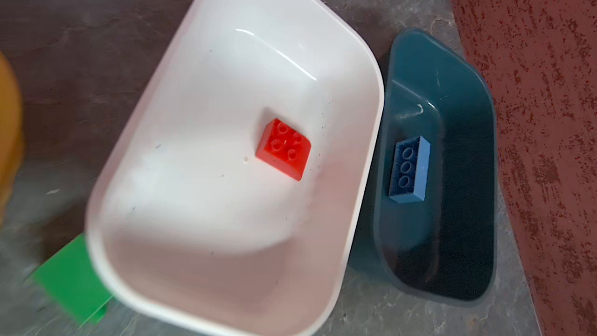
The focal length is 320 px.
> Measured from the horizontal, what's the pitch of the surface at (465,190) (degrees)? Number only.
85
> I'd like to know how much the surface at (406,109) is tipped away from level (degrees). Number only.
5
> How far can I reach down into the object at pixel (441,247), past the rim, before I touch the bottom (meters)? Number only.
0.06
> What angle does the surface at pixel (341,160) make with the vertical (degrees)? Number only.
9
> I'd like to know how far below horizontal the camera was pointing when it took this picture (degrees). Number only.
58
